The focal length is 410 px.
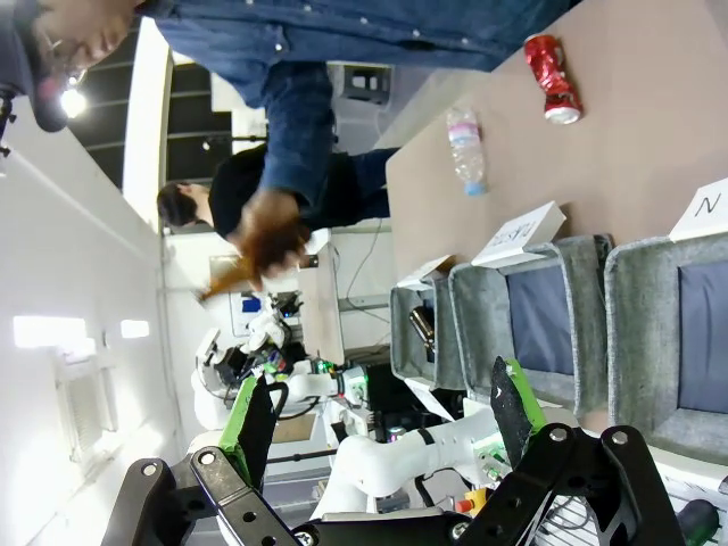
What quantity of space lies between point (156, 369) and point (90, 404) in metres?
1.93

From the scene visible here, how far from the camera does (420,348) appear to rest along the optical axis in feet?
3.30

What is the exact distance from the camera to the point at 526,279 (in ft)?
2.09

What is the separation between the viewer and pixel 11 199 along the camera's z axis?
163.4 centimetres

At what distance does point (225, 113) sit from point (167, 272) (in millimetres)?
2460

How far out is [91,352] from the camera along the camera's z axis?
2.55 m

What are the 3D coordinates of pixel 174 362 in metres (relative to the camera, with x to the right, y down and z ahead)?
(-2.458, 1.070, 4.964)

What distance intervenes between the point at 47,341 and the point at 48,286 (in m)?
0.35

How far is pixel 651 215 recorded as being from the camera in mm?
400

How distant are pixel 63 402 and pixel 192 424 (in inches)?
121.28

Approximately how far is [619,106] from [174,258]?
5.53 metres

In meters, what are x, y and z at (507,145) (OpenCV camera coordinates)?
(0.243, -0.228, 0.651)

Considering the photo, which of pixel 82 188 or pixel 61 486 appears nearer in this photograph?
pixel 61 486

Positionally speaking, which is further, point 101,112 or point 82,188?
point 101,112

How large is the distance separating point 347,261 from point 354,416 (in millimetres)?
1534

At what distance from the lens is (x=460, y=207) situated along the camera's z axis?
0.83 m

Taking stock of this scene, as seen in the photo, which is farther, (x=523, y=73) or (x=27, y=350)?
(x=27, y=350)

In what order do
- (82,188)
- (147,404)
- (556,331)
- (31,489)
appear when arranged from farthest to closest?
(147,404) → (82,188) → (31,489) → (556,331)

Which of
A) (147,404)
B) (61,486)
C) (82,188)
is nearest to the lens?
(61,486)

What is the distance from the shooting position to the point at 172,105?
209.43 inches

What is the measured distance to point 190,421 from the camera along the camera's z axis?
15.782 ft

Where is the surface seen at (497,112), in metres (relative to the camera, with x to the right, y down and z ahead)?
(0.233, -0.293, 0.662)

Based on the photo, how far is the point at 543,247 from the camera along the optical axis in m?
0.47
